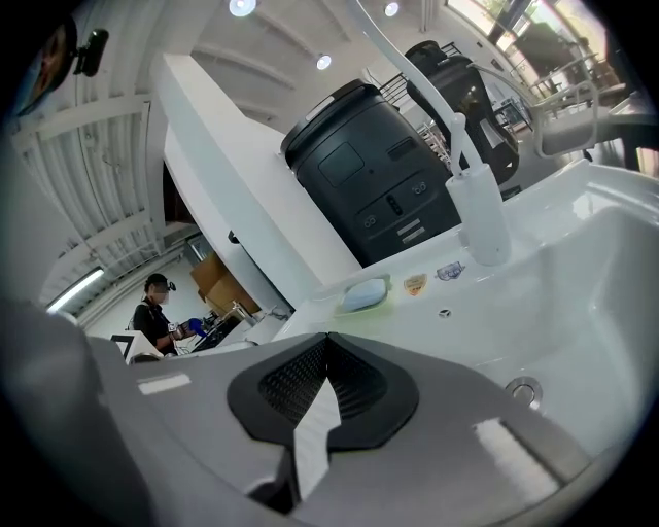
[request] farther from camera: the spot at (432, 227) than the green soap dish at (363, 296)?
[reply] Yes.
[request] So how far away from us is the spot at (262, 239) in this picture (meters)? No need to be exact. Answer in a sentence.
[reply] The range from the camera to the spot at (262, 239) is 0.45 meters.
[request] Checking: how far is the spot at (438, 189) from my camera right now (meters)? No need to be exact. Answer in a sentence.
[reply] From where the picture was taken, the spot at (438, 189) is about 0.49 meters away.
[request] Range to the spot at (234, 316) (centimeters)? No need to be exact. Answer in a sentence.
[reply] Measured from the camera, the spot at (234, 316) is 120 centimeters away.
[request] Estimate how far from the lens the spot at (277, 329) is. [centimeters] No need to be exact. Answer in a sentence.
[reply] The spot at (277, 329) sits 58 centimeters from the camera.
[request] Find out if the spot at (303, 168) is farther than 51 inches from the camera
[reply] No.
